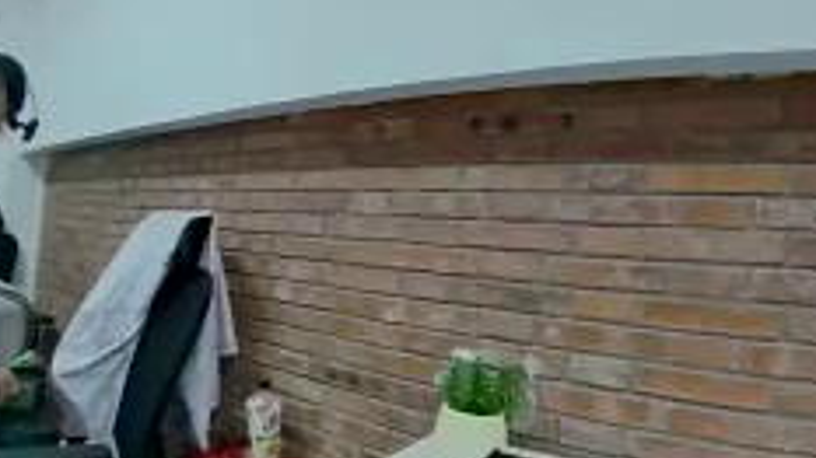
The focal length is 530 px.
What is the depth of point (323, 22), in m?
1.229
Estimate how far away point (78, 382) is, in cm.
127.5
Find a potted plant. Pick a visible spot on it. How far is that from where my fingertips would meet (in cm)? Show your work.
Where the fingertips would meet: at (312, 455), depth ≈ 10.7 cm
Potted plant: at (481, 389), depth ≈ 90.0 cm
Ahead = object depth - fingertip depth = 90.0 - 10.7 = 79.3 cm
Right of the fingertips ≈ 24.9 cm
Down from the fingertips ≈ 27.4 cm
Straight-line distance = √(ahead² + right² + down²) = √(79.3² + 24.9² + 27.4²) = 87.5 cm
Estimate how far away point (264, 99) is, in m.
1.327
